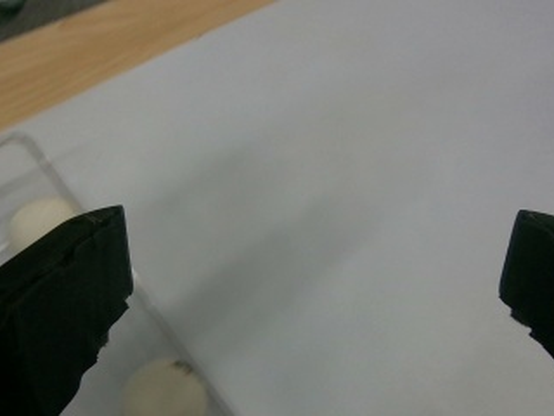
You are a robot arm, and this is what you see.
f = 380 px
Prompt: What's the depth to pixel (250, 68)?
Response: 0.302 m

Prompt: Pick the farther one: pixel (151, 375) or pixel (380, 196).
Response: Pixel (380, 196)

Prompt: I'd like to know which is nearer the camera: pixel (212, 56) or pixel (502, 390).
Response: Pixel (502, 390)

